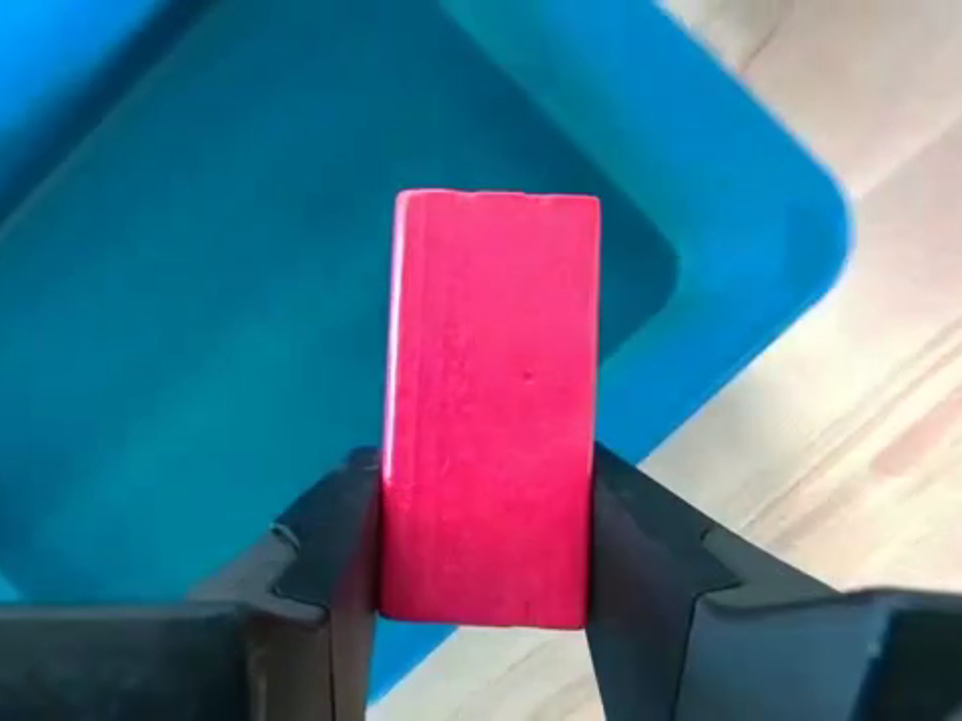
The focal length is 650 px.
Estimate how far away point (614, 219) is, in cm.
19.8
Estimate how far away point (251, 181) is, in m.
0.205
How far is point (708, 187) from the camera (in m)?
0.168
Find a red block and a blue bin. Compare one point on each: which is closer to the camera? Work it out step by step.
Red block: pixel (494, 327), depth ≈ 9.0 cm
Blue bin: pixel (83, 187), depth ≈ 20.9 cm
Comparison: 9.0 < 20.9
Closer to the camera: red block
